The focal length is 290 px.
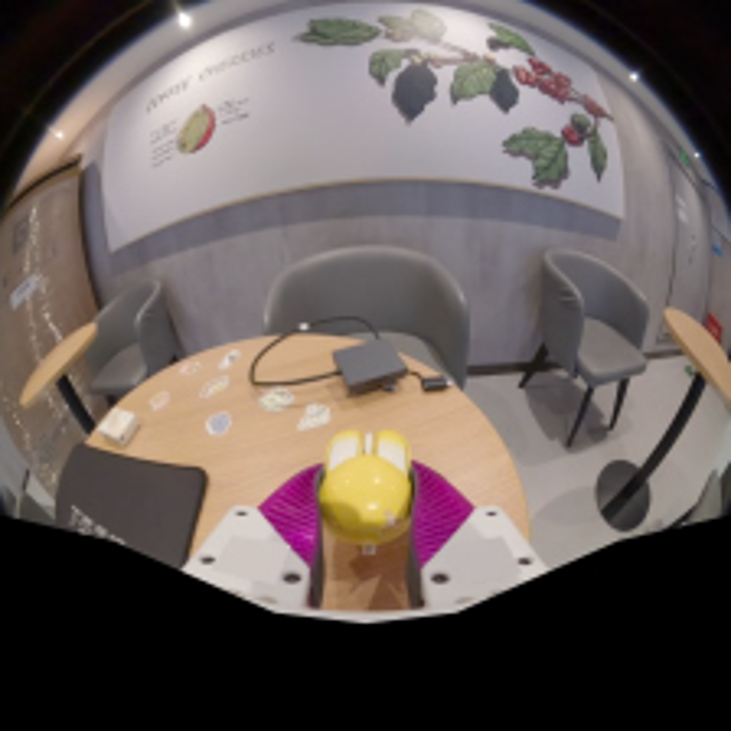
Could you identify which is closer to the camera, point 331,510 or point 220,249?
point 331,510

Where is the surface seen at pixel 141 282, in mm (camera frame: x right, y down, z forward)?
(-1323, -485, 1235)

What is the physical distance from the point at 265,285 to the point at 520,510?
1361 millimetres

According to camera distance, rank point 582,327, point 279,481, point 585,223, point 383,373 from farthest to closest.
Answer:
point 585,223
point 582,327
point 383,373
point 279,481

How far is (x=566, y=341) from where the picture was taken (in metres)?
0.935

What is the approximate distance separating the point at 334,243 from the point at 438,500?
48.47 inches

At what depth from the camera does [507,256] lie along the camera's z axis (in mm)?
1171

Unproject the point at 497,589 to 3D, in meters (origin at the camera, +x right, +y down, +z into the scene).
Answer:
(0.036, 0.061, 0.052)

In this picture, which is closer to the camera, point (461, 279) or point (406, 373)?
point (406, 373)

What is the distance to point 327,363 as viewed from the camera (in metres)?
0.381

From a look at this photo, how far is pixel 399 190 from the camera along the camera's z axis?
1026 millimetres

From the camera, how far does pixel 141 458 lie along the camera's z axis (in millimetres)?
244

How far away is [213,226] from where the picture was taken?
109.9cm

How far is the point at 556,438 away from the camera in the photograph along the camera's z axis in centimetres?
114.6

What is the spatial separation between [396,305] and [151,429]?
923mm

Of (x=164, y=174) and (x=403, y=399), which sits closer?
(x=403, y=399)

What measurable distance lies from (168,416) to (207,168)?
3.936ft

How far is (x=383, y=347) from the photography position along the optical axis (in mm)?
335

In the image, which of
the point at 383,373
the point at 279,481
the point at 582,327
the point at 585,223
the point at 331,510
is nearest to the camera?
the point at 331,510

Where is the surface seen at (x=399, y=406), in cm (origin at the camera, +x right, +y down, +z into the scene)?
(3.6, 4.5, 30.4)

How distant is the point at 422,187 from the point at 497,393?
1117 mm

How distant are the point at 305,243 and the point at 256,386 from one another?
1009mm

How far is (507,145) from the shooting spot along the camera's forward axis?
0.809 m
